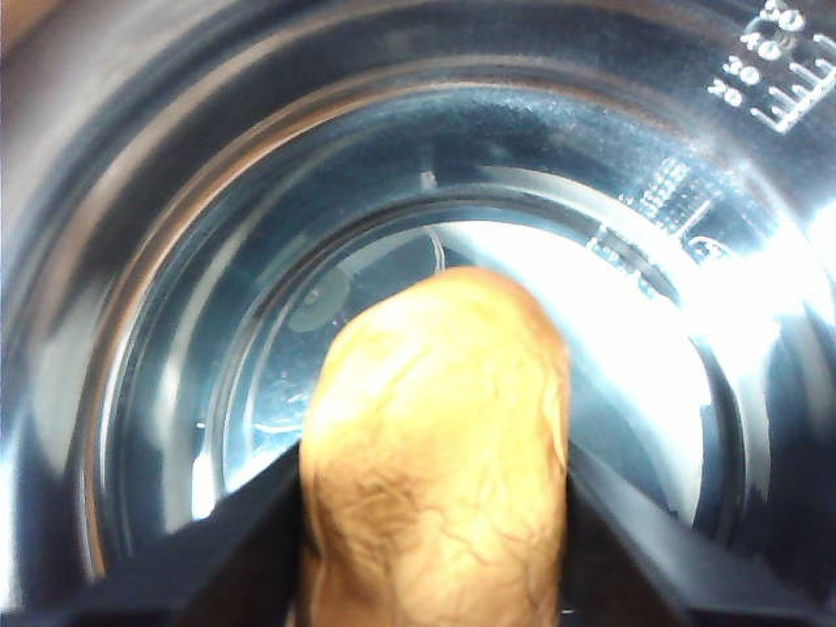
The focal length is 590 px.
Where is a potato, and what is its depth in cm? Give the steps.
Position in the image: (434, 451)
Opposite edges: (301, 445), (566, 451)
Apparent size = √((566 − 301)² + (451 − 445)²) = 265 px
True size ≈ 4.3 cm
Distance from the camera = focal length × true size / apparent size = 590 × 4.3 / 265 = 9.6 cm
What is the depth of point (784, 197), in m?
0.12
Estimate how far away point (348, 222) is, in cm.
17.3
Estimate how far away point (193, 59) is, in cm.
12.9
